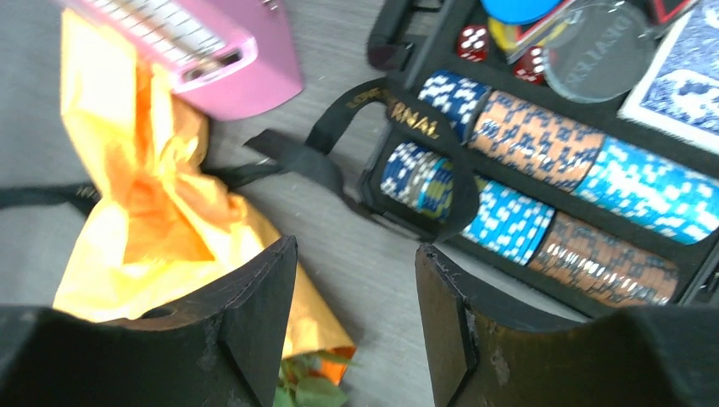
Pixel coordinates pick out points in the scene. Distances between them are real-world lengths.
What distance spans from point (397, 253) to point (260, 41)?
198mm

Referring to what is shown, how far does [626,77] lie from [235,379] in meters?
0.25

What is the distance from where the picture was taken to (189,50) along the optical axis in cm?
26.0

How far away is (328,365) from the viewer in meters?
0.31

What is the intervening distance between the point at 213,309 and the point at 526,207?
0.638ft

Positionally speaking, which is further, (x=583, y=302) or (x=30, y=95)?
(x=30, y=95)

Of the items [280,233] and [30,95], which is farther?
[30,95]

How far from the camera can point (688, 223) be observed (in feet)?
0.64

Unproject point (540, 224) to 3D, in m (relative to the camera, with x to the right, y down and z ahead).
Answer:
(0.105, 0.011, 0.214)

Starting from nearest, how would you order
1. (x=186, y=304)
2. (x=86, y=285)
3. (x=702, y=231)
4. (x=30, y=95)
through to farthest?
1. (x=186, y=304)
2. (x=702, y=231)
3. (x=86, y=285)
4. (x=30, y=95)

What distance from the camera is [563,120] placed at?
0.21 metres

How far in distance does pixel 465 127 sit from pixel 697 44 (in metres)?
0.13

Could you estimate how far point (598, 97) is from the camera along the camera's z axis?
212mm

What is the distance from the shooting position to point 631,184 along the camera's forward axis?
202 mm

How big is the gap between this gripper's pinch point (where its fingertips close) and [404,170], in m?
0.10

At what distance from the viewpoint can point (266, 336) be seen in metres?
0.10

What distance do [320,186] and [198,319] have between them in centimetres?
26.1

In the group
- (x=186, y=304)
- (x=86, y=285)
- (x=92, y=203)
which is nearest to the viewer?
(x=186, y=304)

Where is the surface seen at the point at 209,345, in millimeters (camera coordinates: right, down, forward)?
(-27, 25, 64)

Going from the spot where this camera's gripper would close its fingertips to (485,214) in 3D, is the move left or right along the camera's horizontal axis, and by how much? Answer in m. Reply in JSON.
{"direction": "right", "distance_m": 0.078}

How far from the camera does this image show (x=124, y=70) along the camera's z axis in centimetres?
29.9

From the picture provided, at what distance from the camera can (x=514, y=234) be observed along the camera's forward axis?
21.8 cm

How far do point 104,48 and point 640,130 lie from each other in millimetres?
389

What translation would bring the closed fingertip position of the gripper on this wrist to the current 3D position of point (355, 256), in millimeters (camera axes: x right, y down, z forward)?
(-2, 28, 166)

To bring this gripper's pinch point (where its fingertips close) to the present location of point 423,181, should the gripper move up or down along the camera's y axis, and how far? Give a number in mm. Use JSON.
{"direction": "up", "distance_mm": 32}

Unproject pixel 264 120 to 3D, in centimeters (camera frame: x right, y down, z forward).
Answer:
(-9.0, -7.8, 33.9)

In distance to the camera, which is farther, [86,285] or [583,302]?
[86,285]
